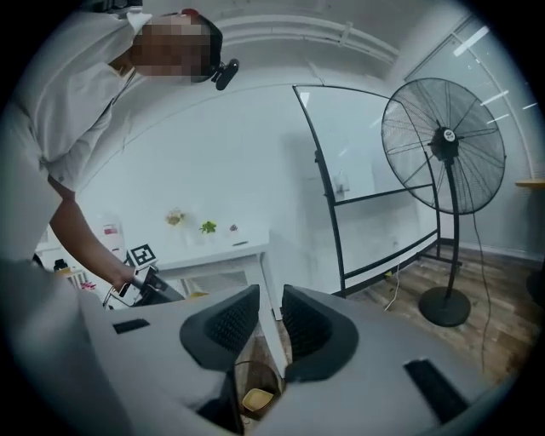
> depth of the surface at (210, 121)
About 93.8 cm.
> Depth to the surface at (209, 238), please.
About 84.8 cm.
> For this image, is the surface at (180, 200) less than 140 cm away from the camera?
Yes.
